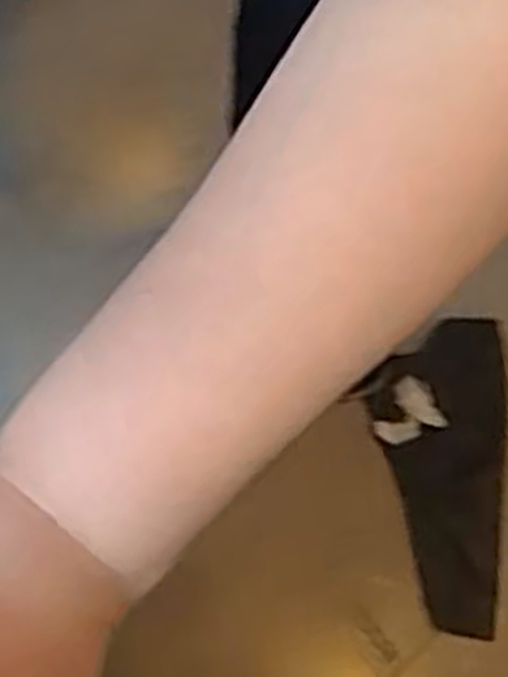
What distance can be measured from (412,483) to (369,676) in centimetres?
15.9

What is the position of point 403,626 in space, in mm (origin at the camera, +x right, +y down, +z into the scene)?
(121, 234, 842)

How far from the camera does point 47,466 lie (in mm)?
254

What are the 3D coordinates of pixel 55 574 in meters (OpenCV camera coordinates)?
(-0.047, 0.056, 0.249)

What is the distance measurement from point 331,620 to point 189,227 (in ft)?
2.087

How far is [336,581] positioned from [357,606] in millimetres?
26

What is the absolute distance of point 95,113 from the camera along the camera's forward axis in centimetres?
108.4

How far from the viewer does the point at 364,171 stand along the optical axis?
0.250 m

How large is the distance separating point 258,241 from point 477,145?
59 millimetres

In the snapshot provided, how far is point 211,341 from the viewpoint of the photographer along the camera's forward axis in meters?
0.249

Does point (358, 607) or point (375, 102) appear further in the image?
point (358, 607)

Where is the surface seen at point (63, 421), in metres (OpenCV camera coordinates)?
(-0.046, 0.020, 0.256)

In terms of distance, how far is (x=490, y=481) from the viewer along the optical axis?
869 millimetres

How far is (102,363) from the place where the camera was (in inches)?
10.15

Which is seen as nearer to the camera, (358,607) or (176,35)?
(358,607)

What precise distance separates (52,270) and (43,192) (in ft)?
0.267

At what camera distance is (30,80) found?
106.9 centimetres

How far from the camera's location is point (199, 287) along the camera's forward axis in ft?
0.829

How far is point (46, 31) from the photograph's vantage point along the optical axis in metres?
1.075

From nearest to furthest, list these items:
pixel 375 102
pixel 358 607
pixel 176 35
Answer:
pixel 375 102
pixel 358 607
pixel 176 35

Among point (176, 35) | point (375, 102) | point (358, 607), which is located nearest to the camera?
point (375, 102)

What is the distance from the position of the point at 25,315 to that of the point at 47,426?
0.804 metres
